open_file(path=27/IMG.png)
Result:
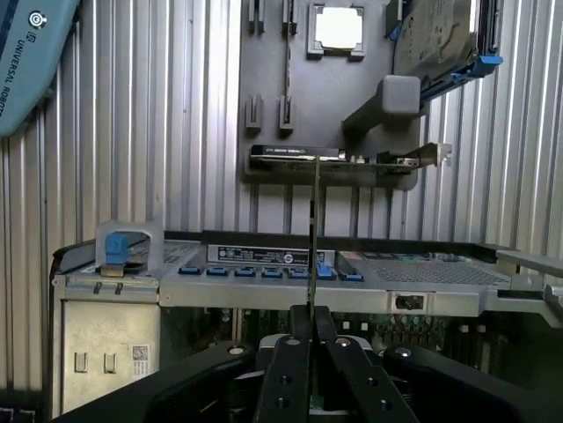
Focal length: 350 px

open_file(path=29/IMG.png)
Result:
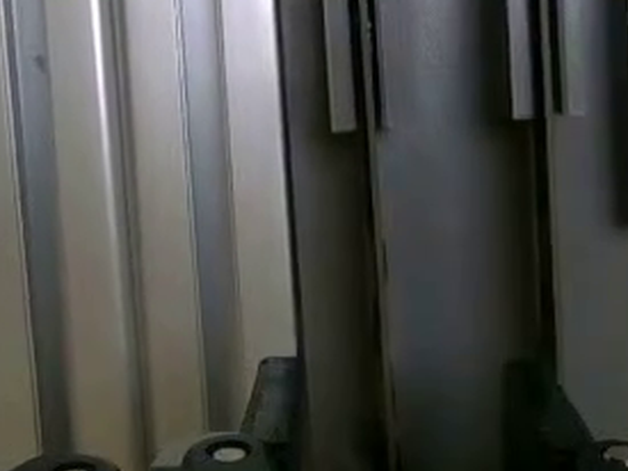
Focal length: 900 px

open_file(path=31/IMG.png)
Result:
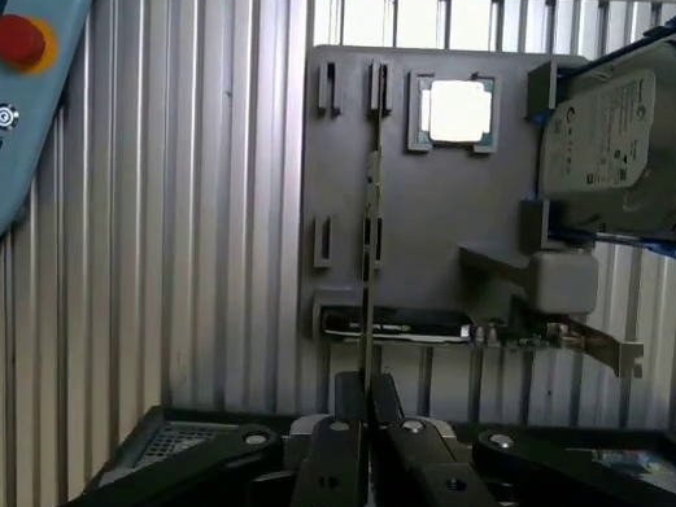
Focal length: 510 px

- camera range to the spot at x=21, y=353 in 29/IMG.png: 21.7 cm
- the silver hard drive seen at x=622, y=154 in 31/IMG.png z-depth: 27.9 cm
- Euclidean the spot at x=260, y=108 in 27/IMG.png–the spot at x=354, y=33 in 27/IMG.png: 13.0 cm
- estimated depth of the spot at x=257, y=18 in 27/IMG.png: 37.0 cm
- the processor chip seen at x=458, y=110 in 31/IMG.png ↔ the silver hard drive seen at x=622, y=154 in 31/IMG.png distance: 11.5 cm
